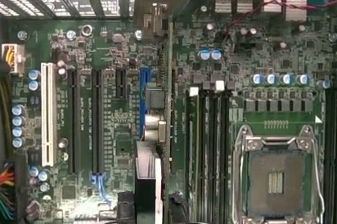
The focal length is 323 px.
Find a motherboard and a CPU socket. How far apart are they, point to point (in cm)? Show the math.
Motherboard: at (120, 50), depth ≈ 27.7 cm
CPU socket: at (281, 181), depth ≈ 28.3 cm
Gap across the image ≈ 18.2 cm
Depth gap = 28.3 − 27.7 = 0.6 cm
Distance = √(gap across the image² + depth gap²) = √(18.2² + 0.6²) = 18.2 cm
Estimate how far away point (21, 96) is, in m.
0.275
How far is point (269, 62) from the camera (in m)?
0.280
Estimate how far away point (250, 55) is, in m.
0.279
